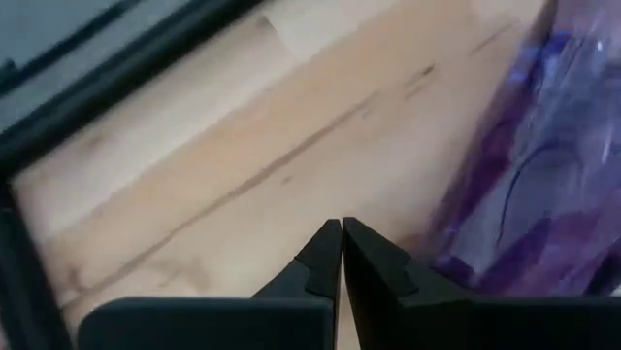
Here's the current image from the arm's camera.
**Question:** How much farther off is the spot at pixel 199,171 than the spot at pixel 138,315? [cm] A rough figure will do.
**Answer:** Around 16 cm

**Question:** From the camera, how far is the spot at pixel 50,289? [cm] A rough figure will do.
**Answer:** Around 20 cm

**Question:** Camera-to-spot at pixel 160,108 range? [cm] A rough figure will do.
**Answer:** Around 21 cm

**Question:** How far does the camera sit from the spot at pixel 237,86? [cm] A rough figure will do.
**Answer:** Around 20 cm

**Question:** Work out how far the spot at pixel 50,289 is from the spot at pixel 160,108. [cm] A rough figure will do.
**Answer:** Around 13 cm

